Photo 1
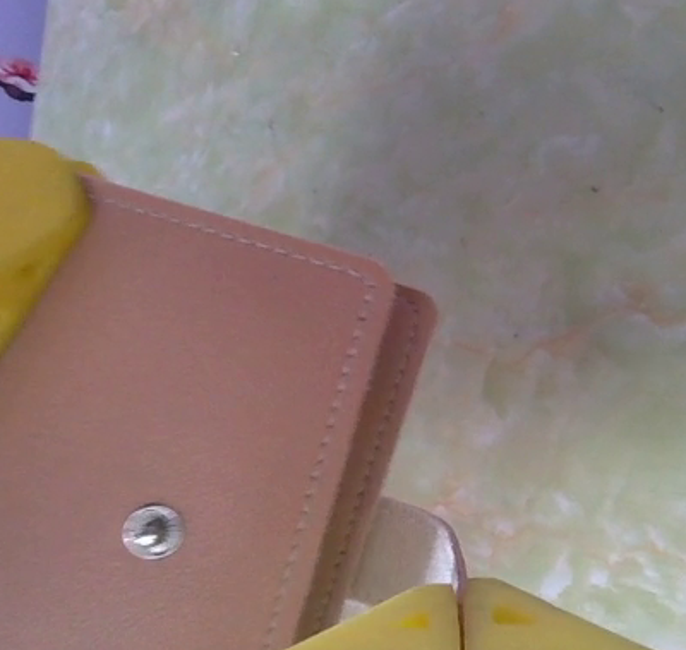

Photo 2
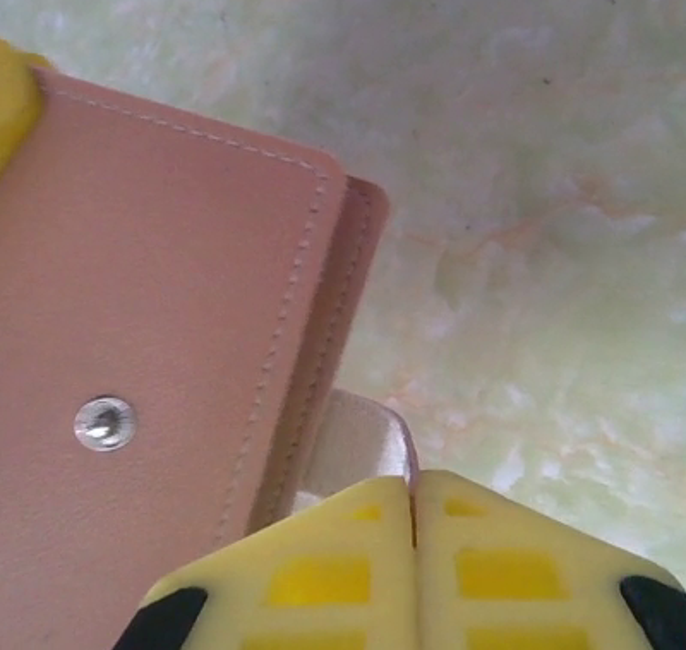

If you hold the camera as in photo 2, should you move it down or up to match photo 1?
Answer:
Up.
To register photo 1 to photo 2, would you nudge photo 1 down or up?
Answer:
Up.
